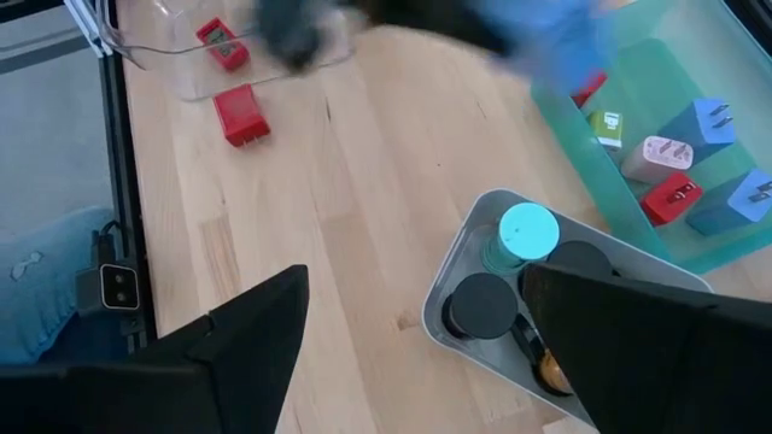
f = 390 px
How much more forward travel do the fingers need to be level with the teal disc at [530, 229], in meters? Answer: 0.176 meters
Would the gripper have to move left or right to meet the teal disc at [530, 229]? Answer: right
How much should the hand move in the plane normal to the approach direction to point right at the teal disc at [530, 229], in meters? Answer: right: 0.098 meters; down: 0.058 meters
